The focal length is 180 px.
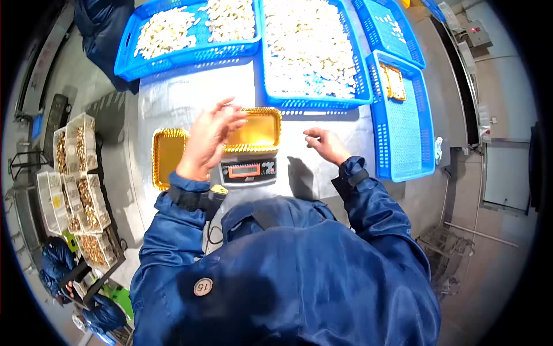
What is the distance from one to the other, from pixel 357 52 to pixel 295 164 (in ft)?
1.790

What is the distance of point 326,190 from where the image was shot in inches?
25.83

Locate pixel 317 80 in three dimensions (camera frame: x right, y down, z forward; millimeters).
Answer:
(178, -340, 621)

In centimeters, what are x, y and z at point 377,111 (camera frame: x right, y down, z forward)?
(46.5, -24.5, 65.5)

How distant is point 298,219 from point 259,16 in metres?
0.683

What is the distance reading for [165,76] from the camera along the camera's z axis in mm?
535

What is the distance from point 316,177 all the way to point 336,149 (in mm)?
250

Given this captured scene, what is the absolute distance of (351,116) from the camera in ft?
2.179

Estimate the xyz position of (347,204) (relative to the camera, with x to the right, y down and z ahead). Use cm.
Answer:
(18.6, 9.2, 40.0)

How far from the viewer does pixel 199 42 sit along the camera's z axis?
53.3cm

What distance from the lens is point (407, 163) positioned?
0.714m

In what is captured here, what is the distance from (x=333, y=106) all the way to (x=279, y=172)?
329mm

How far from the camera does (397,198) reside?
163.3 centimetres

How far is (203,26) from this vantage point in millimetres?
526

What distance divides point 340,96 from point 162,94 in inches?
27.14

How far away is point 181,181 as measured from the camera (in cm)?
27.3

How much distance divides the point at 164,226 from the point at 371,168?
75.5 centimetres

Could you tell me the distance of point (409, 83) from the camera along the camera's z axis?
697 mm
